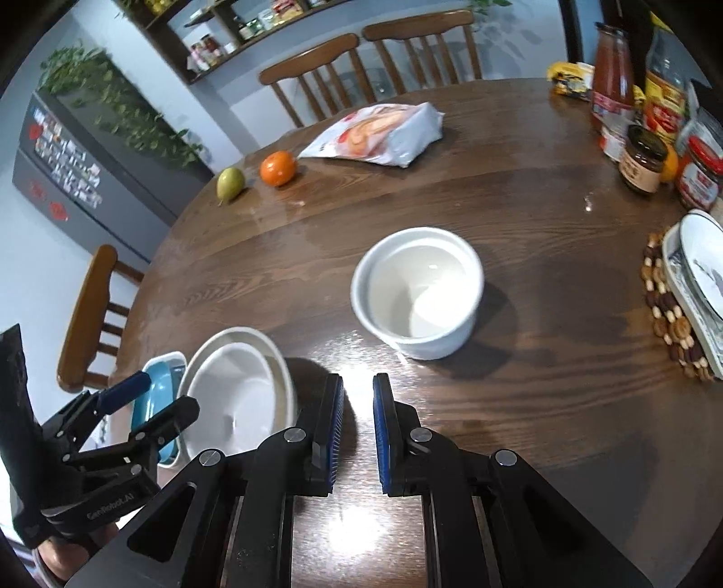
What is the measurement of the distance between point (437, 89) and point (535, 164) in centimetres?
31.2

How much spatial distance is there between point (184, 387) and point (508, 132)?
0.49m

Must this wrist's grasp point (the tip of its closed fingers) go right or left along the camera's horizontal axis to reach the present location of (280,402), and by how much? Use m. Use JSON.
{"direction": "left", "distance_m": 0.053}

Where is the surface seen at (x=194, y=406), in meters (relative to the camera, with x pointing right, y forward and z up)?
(-0.102, 0.145, -0.060)

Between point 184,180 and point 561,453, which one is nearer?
point 561,453

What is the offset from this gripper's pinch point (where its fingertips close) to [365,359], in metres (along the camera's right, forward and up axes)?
(0.004, 0.096, -0.004)

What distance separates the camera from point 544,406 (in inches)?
6.09

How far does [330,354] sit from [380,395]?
138mm

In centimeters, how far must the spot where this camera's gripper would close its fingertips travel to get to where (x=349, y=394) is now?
9.3

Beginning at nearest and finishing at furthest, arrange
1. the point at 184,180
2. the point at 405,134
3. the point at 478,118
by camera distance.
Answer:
the point at 405,134 < the point at 478,118 < the point at 184,180

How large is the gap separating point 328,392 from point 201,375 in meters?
0.18

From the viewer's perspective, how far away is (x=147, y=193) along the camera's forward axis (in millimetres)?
909

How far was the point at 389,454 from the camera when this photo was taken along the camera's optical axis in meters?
0.07

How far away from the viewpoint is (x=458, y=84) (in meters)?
0.39

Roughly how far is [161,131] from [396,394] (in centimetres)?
151.2

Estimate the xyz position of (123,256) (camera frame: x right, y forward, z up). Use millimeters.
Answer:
(-1310, 1122, 299)

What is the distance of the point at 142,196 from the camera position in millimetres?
889

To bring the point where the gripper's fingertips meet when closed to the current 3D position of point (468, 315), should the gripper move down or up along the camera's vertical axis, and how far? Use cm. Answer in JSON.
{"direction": "up", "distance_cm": 3.4}

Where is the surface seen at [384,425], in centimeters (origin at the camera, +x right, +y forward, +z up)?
(0.9, 8.8, -3.9)

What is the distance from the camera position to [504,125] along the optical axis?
0.29 m

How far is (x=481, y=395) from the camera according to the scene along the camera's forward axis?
17.7cm

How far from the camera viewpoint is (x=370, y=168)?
343mm

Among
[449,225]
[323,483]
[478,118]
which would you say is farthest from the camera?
[478,118]

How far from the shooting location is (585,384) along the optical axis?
14.7cm

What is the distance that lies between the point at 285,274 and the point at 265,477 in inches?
10.48

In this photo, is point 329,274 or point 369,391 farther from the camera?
point 329,274
